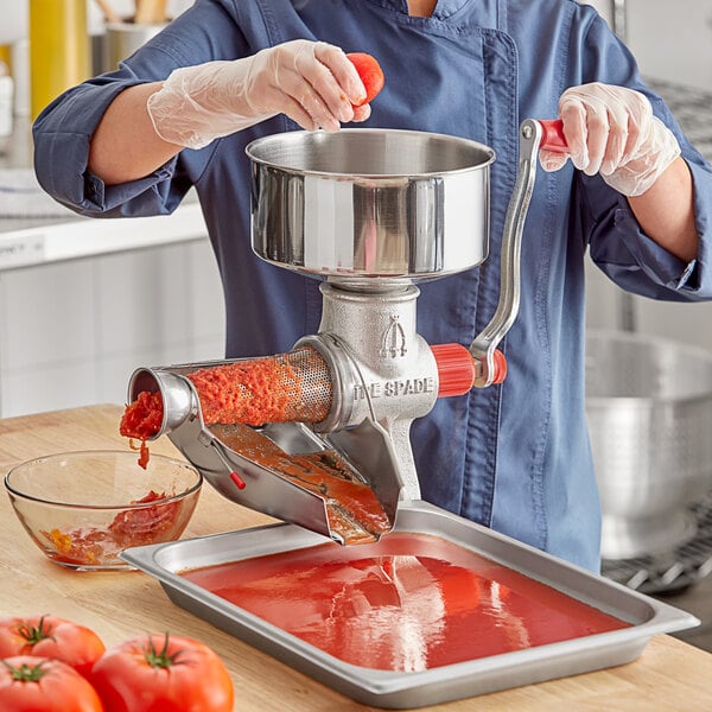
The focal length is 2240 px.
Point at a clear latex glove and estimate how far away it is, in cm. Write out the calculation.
Position in the image: (259, 94)
Endpoints: (150, 110), (358, 77)
Apparent size = sqrt((358 - 150)**2 + (110 - 77)**2) = 211 px
Actual size ~ 20.4 cm
Depth = focal length * actual size / apparent size = 2240 * 20.4 / 211 = 216.6 cm
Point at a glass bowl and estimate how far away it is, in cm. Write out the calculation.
Position in the image: (102, 504)
Endpoints: (14, 509), (197, 500)
Apparent size = sqrt((197 - 14)**2 + (509 - 500)**2) = 183 px
Actual size ~ 17.4 cm
Depth = focal length * actual size / apparent size = 2240 * 17.4 / 183 = 213.0 cm
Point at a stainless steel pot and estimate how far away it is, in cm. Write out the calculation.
Position in the image: (370, 203)
Endpoints: (254, 198), (487, 208)
Apparent size = sqrt((487 - 254)**2 + (208 - 198)**2) = 233 px
Actual size ~ 21.0 cm
Depth = focal length * actual size / apparent size = 2240 * 21.0 / 233 = 201.9 cm
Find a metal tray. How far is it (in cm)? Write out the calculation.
Position in the image: (440, 676)
Endpoints: (127, 558), (697, 624)
Apparent size = sqrt((697 - 127)**2 + (624 - 558)**2) = 574 px
Actual size ~ 49.3 cm
Depth = focal length * actual size / apparent size = 2240 * 49.3 / 574 = 192.4 cm
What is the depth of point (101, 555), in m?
2.10
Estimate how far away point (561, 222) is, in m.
2.47
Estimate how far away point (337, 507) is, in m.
2.09
